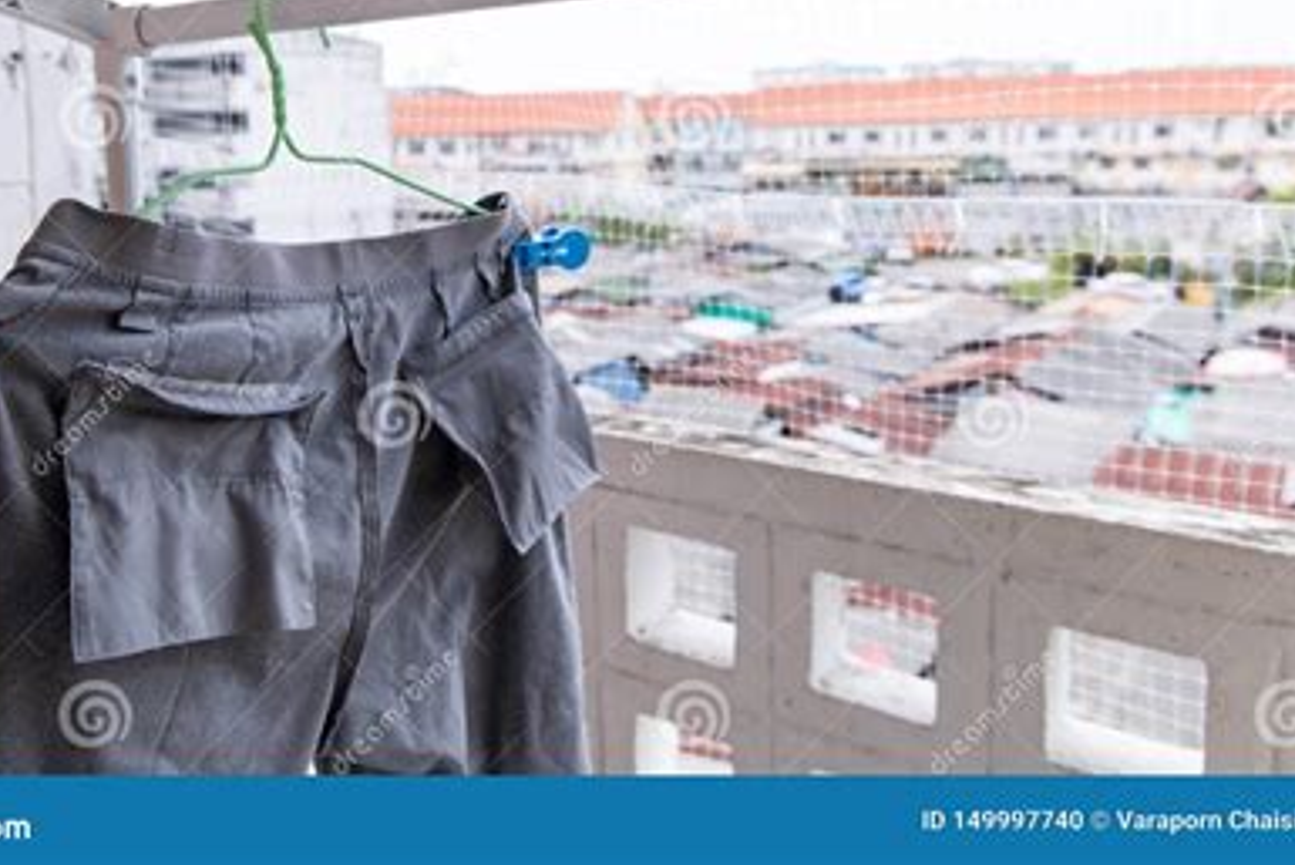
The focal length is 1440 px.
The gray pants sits 1.010 meters from the camera.
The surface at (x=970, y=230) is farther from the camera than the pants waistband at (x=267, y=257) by 0.501 meters.
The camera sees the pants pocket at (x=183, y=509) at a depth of 0.990 meters.
